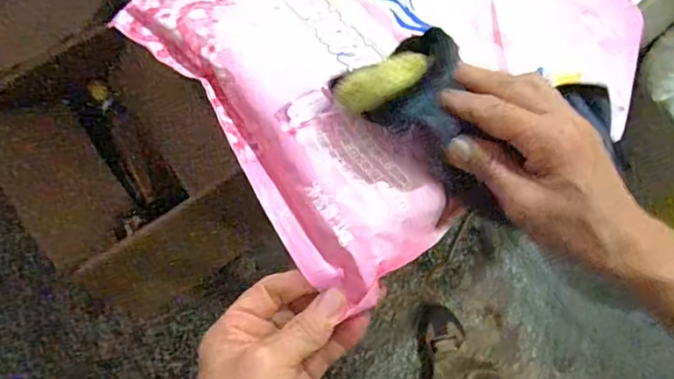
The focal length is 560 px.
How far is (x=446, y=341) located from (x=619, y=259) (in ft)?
3.003

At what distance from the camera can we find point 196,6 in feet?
1.140

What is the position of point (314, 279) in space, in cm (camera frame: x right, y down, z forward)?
(-1.1, 4.9, 30.8)

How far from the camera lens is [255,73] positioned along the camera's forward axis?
31.7 centimetres

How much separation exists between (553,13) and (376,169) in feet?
0.666

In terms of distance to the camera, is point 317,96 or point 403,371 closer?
point 317,96

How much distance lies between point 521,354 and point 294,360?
102.2cm

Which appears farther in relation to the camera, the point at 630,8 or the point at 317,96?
the point at 630,8

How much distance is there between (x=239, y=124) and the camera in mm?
330

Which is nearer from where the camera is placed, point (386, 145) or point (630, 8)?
point (386, 145)

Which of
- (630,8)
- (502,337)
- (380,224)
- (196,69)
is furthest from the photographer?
(502,337)

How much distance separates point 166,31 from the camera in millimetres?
345

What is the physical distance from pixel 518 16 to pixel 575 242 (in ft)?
0.635

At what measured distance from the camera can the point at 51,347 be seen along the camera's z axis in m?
1.284

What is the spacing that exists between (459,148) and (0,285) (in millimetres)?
1269

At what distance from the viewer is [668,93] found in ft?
2.713

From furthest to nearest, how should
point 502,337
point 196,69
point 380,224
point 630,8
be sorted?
1. point 502,337
2. point 630,8
3. point 196,69
4. point 380,224

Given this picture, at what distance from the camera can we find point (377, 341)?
1.230 m

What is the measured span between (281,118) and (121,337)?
1.134 metres

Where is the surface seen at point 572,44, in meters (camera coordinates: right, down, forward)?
(0.174, -0.107, 0.398)

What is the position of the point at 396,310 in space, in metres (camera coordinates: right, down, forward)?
(0.135, 0.266, 1.235)

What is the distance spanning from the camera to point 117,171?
3.624ft

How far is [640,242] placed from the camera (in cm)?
27.5
